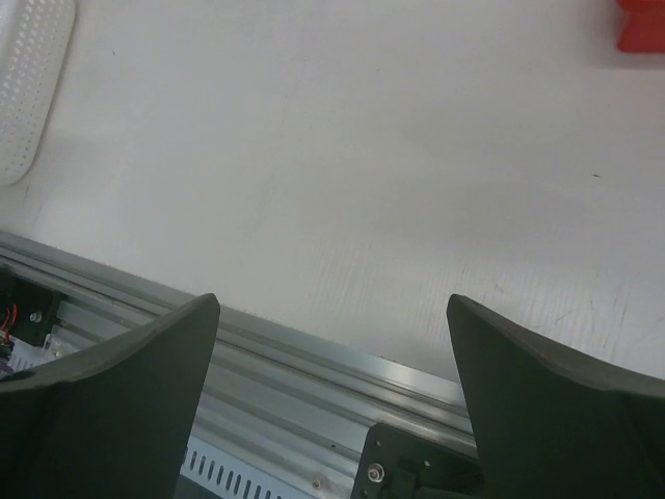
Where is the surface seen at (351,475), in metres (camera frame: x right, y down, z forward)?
(0.015, 0.185, 0.338)

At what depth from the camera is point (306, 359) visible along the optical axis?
37.0 cm

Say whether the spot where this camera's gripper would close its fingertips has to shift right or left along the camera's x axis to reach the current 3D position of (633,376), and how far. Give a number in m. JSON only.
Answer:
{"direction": "right", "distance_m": 0.057}

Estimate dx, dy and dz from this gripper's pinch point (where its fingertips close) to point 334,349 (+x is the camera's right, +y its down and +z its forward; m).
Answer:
(0.002, 0.067, 0.212)

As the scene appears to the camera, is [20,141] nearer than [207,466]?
No

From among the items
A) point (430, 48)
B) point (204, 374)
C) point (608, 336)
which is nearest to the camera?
point (204, 374)

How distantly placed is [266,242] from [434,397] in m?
0.210

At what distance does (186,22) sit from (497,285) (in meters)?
0.479

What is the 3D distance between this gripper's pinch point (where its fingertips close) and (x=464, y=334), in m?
0.048

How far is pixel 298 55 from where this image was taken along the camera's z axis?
42.9 cm

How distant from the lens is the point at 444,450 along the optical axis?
0.309 metres

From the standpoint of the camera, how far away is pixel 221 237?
0.425 m

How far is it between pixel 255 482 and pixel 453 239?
28.1 cm

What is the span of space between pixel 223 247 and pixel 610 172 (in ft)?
1.145

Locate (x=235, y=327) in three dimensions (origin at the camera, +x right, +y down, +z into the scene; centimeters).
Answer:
(-9.8, 7.2, 40.2)

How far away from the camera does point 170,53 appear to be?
501 millimetres

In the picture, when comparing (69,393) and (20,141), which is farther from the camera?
(20,141)

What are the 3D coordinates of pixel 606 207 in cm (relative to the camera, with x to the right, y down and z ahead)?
(20.5, -3.6, 30.2)

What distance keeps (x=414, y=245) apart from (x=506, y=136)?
11.9cm

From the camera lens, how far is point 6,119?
0.515 metres

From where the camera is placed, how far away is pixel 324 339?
0.366 meters

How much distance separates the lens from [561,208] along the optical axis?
0.313 m

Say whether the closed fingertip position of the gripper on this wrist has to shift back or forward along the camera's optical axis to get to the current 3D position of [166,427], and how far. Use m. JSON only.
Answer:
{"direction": "back", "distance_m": 0.044}

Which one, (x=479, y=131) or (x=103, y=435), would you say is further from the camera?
(x=479, y=131)

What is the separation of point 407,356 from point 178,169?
1.069ft

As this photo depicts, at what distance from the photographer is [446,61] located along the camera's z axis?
1.208ft

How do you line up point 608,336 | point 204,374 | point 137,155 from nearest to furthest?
point 204,374, point 608,336, point 137,155
